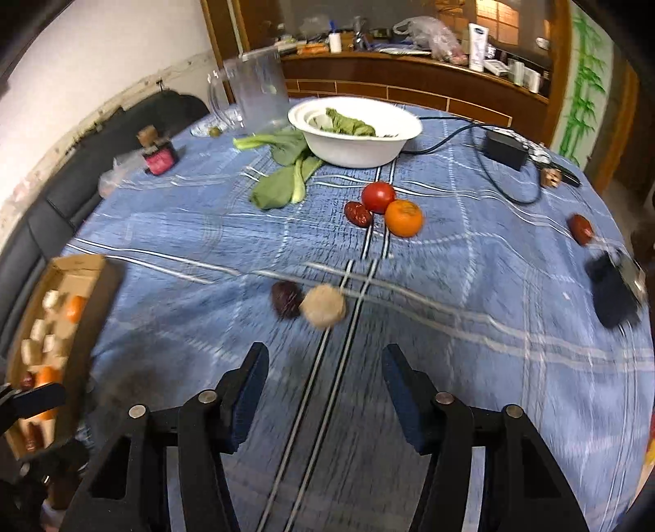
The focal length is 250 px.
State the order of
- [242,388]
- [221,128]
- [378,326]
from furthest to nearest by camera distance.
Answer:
1. [221,128]
2. [378,326]
3. [242,388]

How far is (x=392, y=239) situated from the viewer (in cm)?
20.2

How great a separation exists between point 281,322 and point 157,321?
10.9 cm

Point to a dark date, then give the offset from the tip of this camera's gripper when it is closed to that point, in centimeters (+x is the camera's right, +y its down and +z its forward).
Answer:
(285, 300), offset (-2.6, -2.5, 3.6)

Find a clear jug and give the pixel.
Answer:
(258, 94)

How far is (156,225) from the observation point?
24.6 centimetres

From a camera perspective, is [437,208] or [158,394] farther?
[437,208]

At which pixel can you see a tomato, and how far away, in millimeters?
(379,197), 205 millimeters

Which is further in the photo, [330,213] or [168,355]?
[330,213]

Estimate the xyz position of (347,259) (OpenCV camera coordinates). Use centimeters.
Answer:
(1.8, -1.7, 19.0)

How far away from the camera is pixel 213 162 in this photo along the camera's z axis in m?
0.327

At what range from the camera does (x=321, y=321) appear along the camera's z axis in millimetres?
155

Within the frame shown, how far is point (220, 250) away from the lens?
215 millimetres

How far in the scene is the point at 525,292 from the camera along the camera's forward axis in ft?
0.513

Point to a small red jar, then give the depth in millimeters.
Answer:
(158,158), 320 millimeters

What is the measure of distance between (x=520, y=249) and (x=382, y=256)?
13.0 centimetres

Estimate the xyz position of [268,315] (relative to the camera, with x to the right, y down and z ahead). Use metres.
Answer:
(-0.039, 0.024, 0.175)

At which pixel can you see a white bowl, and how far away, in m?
(393,141), 0.206 m

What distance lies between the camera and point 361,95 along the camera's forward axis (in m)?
0.672

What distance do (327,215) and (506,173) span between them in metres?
0.257

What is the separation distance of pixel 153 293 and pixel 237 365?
0.397 feet

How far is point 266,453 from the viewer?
0.124 metres
